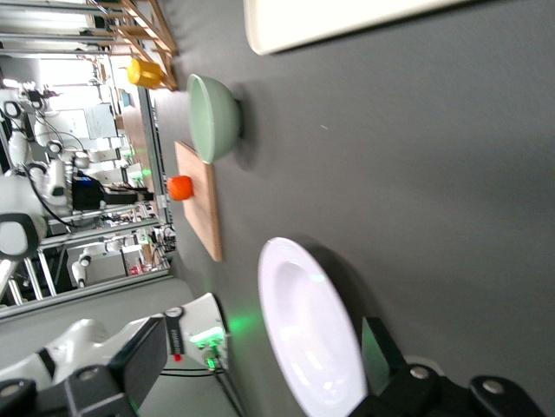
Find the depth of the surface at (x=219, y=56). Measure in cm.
around 54.8 centimetres
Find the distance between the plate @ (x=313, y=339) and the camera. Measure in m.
around 0.410 metres
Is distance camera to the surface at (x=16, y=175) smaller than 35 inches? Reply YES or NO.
YES
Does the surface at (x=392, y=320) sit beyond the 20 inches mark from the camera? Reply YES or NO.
NO
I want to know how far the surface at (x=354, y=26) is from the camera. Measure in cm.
around 25.1 centimetres
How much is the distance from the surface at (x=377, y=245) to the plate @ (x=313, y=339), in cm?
around 18.2 centimetres
